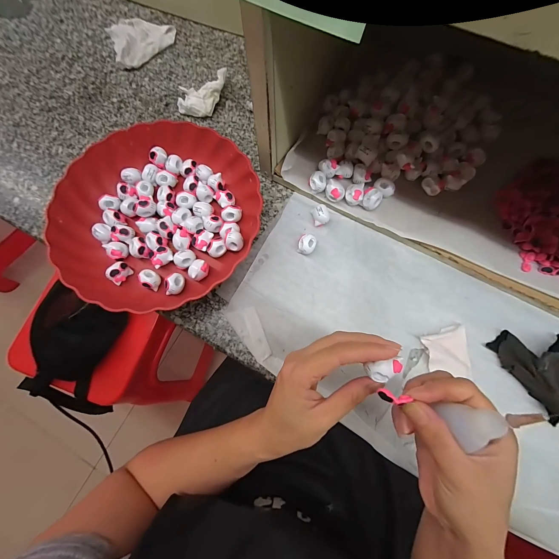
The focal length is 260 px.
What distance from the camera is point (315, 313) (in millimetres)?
307

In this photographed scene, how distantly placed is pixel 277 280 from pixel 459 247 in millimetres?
224

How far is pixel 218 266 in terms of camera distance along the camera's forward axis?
327 millimetres

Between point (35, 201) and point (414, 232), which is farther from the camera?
point (35, 201)

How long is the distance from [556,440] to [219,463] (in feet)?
1.124

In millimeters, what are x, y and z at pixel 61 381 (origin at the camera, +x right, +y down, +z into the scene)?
(-452, 211, 534)

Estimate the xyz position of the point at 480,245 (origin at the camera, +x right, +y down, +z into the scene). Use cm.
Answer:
(24.4, -4.1, 31.3)

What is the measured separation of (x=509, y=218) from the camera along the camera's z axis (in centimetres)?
31.8

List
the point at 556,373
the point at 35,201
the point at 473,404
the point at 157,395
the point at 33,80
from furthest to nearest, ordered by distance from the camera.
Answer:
the point at 157,395 → the point at 33,80 → the point at 35,201 → the point at 556,373 → the point at 473,404

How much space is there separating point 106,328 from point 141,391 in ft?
0.562

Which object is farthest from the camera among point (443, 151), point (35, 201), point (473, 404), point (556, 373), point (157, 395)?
point (157, 395)

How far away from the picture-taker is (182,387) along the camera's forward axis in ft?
2.414

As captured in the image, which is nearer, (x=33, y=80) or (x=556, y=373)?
(x=556, y=373)

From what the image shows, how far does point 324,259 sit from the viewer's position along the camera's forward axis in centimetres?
32.8

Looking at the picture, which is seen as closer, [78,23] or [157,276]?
[157,276]

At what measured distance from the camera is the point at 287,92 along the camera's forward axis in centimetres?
26.6

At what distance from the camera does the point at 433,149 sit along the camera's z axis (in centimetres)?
32.3

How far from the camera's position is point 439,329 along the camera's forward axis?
30.2cm

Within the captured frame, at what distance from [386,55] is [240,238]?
36.8cm

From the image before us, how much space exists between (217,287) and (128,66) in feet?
1.372

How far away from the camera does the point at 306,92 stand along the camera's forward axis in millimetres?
309

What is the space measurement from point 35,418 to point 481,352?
2.224 meters

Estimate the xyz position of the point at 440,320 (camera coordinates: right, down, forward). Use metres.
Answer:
(0.191, 0.049, 0.307)
